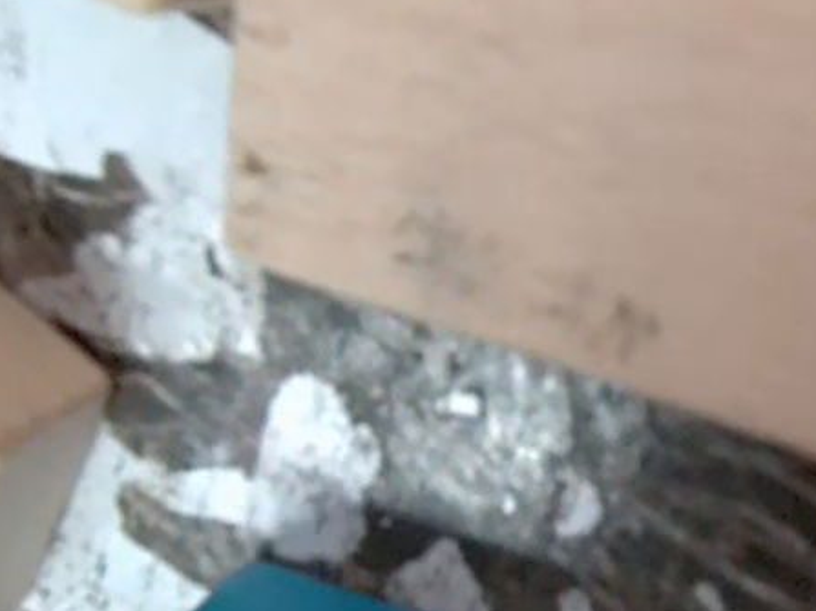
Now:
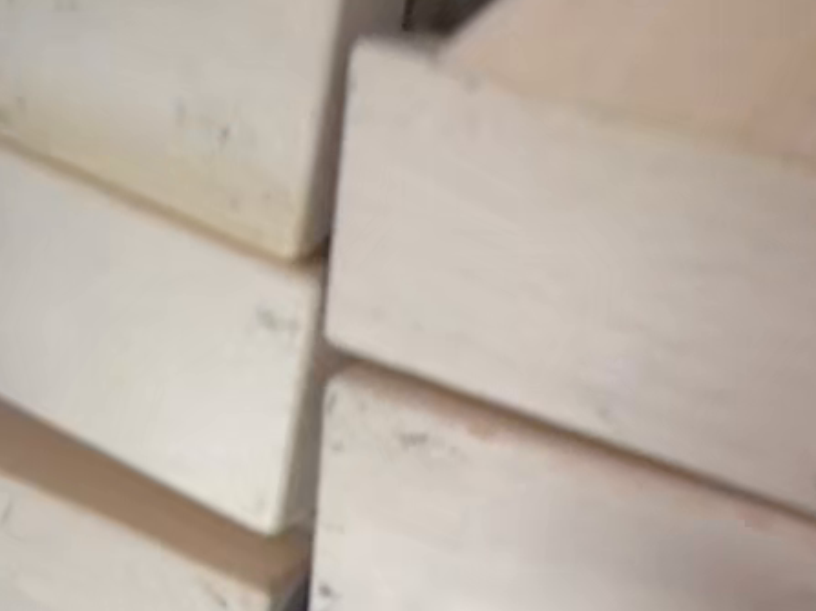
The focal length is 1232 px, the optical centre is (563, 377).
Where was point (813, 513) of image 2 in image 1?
out of view
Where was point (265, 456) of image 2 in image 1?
out of view
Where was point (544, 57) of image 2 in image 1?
out of view
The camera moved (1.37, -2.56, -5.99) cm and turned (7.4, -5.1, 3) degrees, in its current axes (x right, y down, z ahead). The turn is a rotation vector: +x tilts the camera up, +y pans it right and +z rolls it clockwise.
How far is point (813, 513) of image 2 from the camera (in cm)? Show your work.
Match in image 1: out of view, so can't triangulate
Estimated depth: about 11.3 cm
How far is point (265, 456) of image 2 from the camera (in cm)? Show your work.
Match in image 1: out of view, so can't triangulate
Estimated depth: about 13.6 cm
